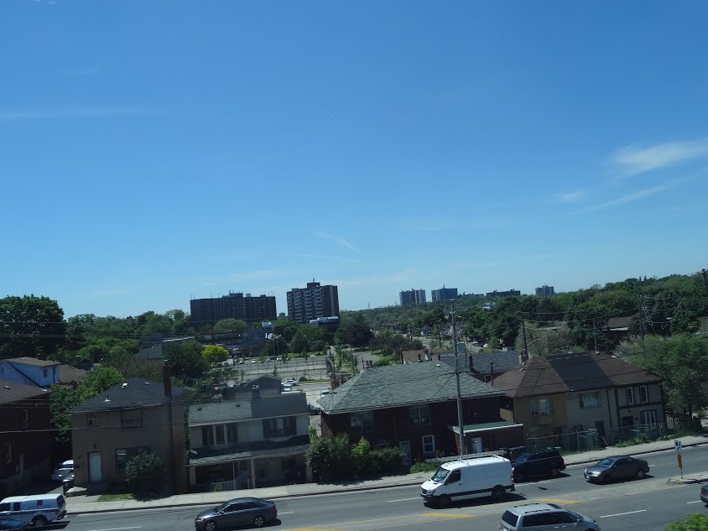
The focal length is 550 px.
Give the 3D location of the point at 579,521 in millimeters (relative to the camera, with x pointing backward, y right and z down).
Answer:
(-20111, 8333, 9475)

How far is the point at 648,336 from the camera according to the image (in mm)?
49415

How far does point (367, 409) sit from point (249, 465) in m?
8.72

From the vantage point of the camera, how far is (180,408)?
128 ft

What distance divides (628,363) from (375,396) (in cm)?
2319

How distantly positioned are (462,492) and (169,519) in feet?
49.2

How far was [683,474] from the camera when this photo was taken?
3021cm

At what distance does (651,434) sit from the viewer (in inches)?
1648

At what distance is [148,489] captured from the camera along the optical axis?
34.6 metres

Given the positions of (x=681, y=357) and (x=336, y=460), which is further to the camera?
(x=681, y=357)

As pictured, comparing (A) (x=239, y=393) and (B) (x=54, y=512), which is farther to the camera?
(A) (x=239, y=393)

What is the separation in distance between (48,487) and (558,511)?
3613 centimetres

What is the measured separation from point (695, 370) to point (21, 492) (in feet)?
167

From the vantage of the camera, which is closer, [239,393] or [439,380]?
[439,380]

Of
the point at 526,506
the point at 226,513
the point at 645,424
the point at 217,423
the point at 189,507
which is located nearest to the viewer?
the point at 526,506

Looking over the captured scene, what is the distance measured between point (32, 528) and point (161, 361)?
47.2m

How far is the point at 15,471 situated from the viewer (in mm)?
39816

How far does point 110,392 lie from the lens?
129 ft

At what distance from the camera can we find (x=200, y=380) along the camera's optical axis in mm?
78332

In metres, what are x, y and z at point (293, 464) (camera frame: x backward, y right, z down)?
(-37.22, -4.06, 13.39)

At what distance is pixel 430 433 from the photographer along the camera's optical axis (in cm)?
3999

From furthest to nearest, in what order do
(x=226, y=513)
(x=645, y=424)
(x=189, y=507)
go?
(x=645, y=424) > (x=189, y=507) > (x=226, y=513)

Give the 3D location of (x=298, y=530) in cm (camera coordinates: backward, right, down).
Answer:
(-2451, -246, 1177)
